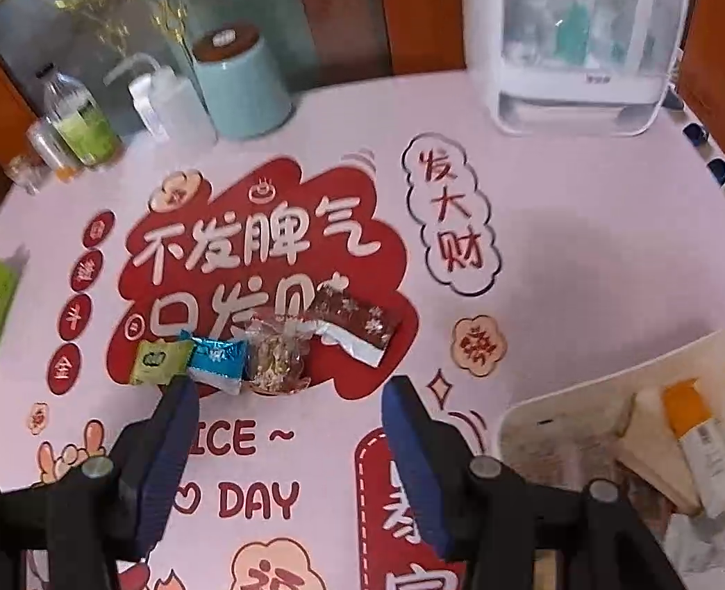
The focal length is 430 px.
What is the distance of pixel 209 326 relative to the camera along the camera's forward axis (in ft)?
1.313

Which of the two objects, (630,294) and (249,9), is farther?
(249,9)

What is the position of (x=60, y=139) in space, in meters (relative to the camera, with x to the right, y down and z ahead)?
(-0.450, -0.237, 0.493)

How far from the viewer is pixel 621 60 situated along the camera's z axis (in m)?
0.363

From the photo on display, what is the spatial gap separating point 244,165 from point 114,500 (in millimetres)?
496

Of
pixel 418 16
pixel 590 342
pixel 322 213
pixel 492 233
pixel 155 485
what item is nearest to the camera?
pixel 155 485

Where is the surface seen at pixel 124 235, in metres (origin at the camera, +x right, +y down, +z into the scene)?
(-0.300, -0.074, 0.474)

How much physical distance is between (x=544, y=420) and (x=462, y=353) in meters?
0.104

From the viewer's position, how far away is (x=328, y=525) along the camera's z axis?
0.993ft

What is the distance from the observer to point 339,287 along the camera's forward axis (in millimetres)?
407

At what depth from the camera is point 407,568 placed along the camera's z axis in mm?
281

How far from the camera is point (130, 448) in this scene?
0.267 ft

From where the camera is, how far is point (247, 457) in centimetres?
33.4

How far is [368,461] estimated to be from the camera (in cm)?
32.6

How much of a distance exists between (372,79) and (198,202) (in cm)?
34.1

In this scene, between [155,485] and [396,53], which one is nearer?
[155,485]

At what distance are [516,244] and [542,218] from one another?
0.049 metres

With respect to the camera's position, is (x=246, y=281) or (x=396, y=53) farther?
(x=396, y=53)

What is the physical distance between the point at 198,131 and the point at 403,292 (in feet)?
1.168

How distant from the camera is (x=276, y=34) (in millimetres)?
530

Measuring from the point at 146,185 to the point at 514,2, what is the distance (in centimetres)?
51.3

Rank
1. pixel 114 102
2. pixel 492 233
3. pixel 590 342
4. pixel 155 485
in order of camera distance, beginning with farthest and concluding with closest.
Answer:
pixel 114 102 > pixel 492 233 > pixel 590 342 > pixel 155 485

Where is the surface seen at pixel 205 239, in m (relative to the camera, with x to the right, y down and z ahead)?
(-0.177, -0.063, 0.455)
